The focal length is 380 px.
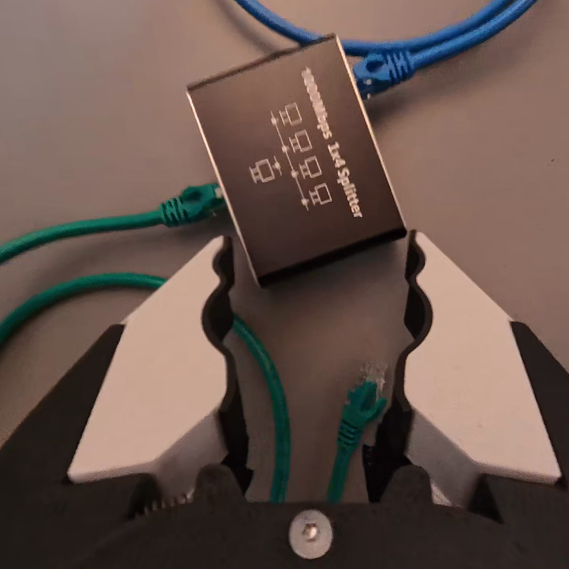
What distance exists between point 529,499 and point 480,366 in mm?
26

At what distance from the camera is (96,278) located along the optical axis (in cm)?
17.7

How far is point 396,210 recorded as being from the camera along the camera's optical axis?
0.138 m

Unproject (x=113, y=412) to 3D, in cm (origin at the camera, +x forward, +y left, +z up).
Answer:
(7.5, 3.1, -2.4)

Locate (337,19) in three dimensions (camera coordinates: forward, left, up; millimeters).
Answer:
(166, -25, 121)

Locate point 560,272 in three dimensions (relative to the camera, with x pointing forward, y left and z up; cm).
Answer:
(16.2, -12.8, 0.5)

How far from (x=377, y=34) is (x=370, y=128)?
6.2cm

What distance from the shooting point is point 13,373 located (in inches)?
7.41

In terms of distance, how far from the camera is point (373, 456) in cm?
17.4

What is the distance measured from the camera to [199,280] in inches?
4.30

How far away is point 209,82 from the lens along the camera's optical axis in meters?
0.145

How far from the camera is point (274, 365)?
177 millimetres

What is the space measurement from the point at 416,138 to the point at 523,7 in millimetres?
67

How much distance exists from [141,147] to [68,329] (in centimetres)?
8.9

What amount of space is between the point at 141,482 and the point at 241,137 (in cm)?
11.8

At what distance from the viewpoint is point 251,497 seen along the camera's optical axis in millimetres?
180

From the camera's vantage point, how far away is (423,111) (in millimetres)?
165
